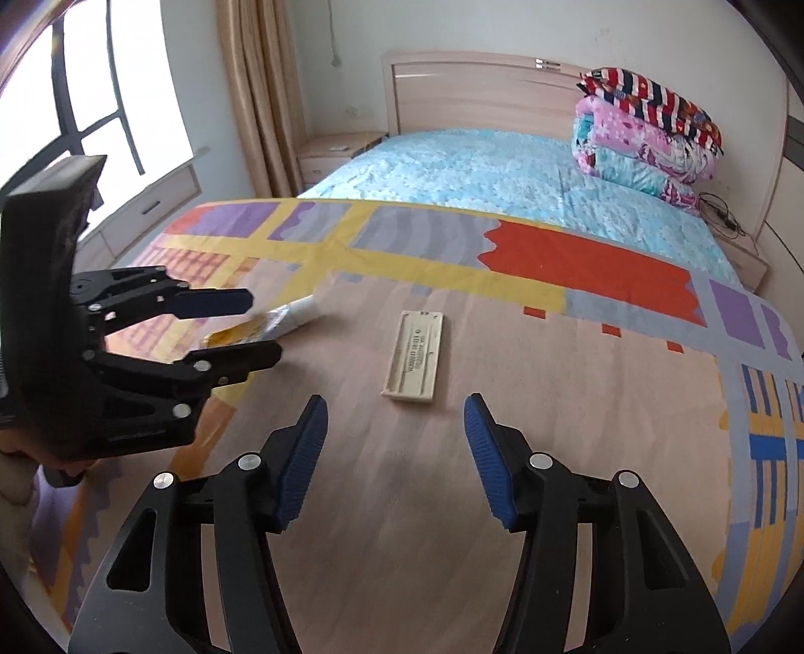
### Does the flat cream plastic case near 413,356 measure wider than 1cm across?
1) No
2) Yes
2

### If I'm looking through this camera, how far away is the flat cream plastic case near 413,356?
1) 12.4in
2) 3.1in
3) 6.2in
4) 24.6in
3

